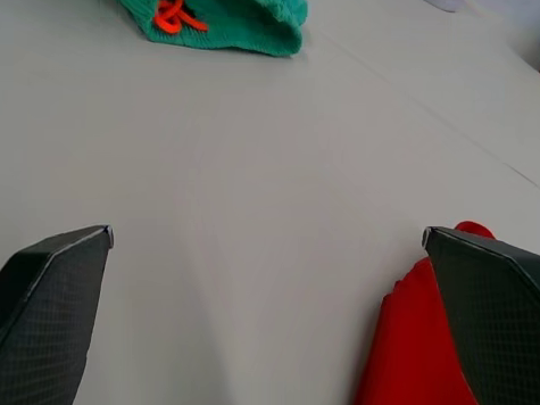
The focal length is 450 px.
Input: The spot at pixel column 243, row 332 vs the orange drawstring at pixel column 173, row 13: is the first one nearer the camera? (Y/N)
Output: Y
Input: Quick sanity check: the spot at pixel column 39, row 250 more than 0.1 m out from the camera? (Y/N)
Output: N
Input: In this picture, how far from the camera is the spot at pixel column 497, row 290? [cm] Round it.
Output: Approximately 7 cm
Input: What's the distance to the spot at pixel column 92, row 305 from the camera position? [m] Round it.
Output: Approximately 0.09 m
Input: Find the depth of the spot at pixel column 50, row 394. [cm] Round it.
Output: Approximately 7 cm
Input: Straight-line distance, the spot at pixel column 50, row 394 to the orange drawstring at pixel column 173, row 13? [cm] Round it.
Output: Approximately 26 cm
